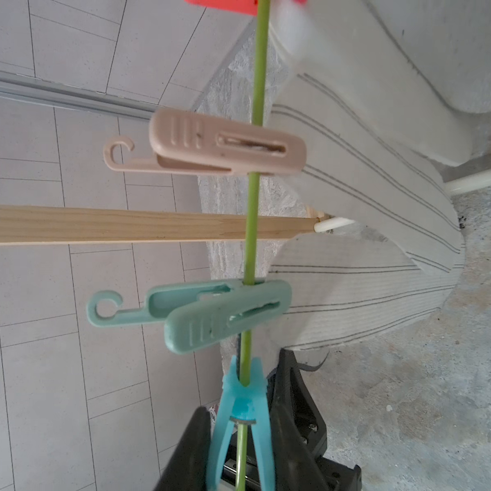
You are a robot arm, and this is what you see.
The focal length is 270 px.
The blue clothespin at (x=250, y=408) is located 6 millimetres from the end effector's fingertips.
